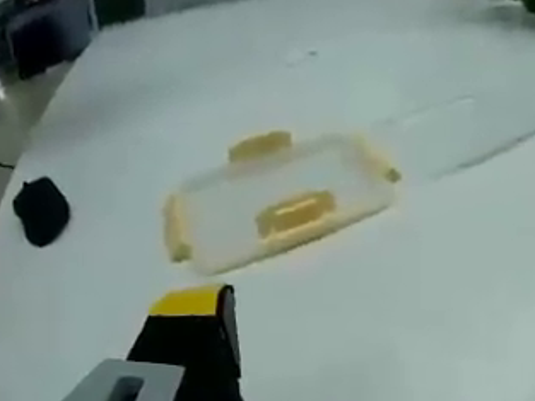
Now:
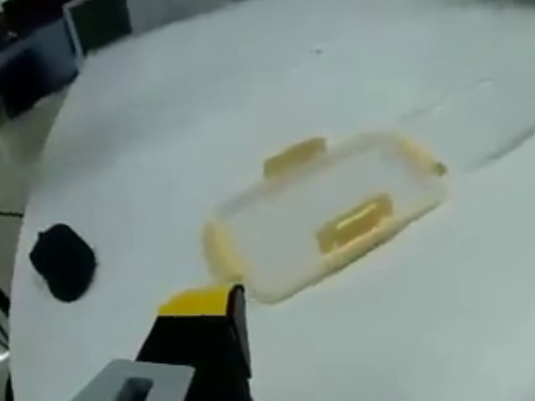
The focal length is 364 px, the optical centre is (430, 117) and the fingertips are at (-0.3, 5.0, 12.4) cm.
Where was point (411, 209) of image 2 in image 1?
[355, 208]
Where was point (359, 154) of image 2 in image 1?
[321, 152]
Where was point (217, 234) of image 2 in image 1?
[176, 207]
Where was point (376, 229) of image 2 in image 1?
[318, 222]
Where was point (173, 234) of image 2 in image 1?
[141, 202]
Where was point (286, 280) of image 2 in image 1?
[227, 256]
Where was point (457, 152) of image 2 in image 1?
[419, 162]
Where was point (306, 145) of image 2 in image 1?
[271, 137]
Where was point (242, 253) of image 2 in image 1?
[193, 226]
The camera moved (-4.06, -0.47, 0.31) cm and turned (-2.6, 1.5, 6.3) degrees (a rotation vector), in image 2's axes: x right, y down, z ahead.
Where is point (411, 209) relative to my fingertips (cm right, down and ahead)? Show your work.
Match in image 1: (355, 208)
Lens distortion: small
Without the rotation = (355, 208) rotated by (2.6, -1.5, -6.3) degrees = (355, 199)
Shift in x = 355 - 411 = -56 px
Pixels from centre = 355 - 430 = -75 px
Depth = (focal length × move right - pixels from centre × move ahead) / shift = (364 × (-4.06) - (-75) × 0.31) / (-56) = (-1477.84 - (-23.25)) / (-56) = -1454.59 / (-56) = 26.0 cm
Right of the camera = (x - centre x) × depth / focal length = (411 - 430) × 26.0 / 364 = -1.4 cm
Down from the camera = (y - centre y) × depth / focal length = (209 - 117) × 26.0 / 364 = 6.6 cm
From the fingertips = (right, down, depth) - fingertips = (-1.4, 6.6, 26.0) - (-0.3, 5.0, 12.4) = (-1.1, 1.6, 13.6) cm
Between the fingers? no
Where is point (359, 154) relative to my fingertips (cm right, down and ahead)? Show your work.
Match in image 1: (321, 152)
Lens distortion: small
Without the rotation = (321, 152) rotated by (2.6, -1.5, -6.3) degrees = (315, 148)
Shift in x = 315 - 359 = -44 px
Pixels from centre = 315 - 430 = -115 px
Depth = (focal length × move right - pixels from centre × move ahead) / shift = (364 × (-4.06) - (-115) × 0.31) / (-44) = (-1477.84 - (-35.65)) / (-44) = -1442.19 / (-44) = 32.8 cm
Right of the camera = (x - centre x) × depth / focal length = (359 - 430) × 32.8 / 364 = -6.4 cm
Down from the camera = (y - centre y) × depth / focal length = (154 - 117) × 32.8 / 364 = 3.3 cm
From the fingertips = (right, down, depth) - fingertips = (-6.4, 3.3, 32.8) - (-0.3, 5.0, 12.4) = (-6.1, -1.7, 20.4) cm
Between the fingers? no
